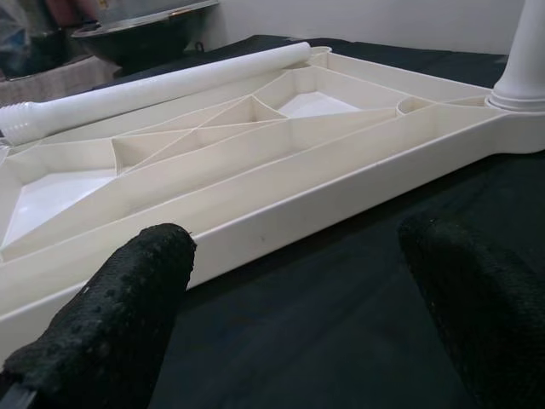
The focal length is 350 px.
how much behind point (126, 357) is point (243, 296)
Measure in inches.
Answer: 4.5 inches
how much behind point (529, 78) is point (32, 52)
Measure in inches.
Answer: 28.4 inches
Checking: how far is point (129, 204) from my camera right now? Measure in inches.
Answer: 9.5 inches
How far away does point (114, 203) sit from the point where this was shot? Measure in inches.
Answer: 9.2 inches
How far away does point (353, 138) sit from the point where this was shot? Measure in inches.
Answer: 9.1 inches
